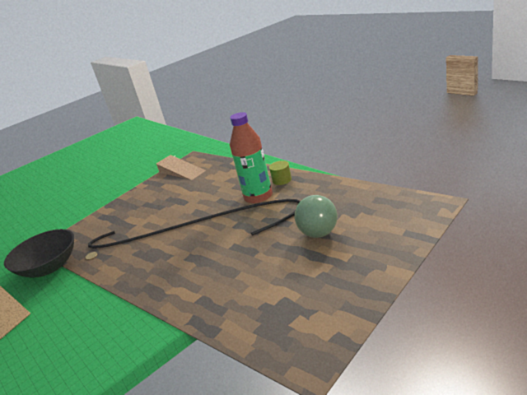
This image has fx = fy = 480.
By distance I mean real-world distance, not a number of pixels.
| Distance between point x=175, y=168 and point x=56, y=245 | 30.9 centimetres |
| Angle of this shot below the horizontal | 29 deg |
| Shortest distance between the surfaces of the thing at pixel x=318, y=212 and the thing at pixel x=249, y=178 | 13.0 centimetres |
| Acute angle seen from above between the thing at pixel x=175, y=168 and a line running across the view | 39 deg |
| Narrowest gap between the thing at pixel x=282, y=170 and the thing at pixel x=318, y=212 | 15.9 centimetres |
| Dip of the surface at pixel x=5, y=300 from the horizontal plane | 45 deg |
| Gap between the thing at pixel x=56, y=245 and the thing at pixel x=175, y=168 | 27.4 centimetres |
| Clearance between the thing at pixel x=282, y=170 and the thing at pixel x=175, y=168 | 18.2 centimetres |
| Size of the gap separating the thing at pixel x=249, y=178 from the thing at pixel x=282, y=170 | 1.7 centimetres |
